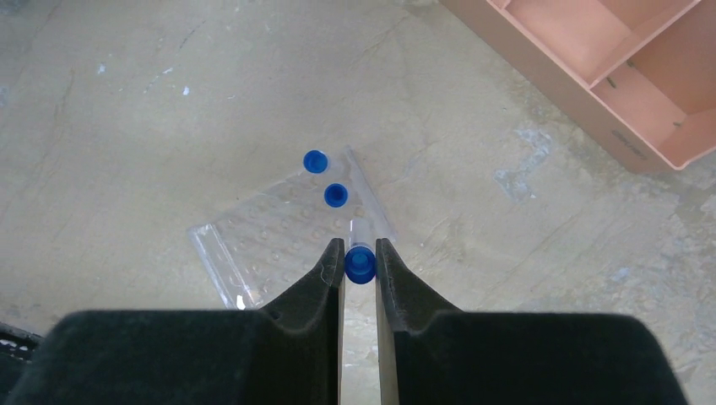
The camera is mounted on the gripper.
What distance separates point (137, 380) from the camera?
3.1 cm
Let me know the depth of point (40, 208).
29.7 cm
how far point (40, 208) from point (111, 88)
11.5 cm
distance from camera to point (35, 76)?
29.2 cm
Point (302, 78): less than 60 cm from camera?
Yes
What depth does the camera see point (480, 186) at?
28.9 cm
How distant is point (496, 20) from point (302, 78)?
14.8 cm
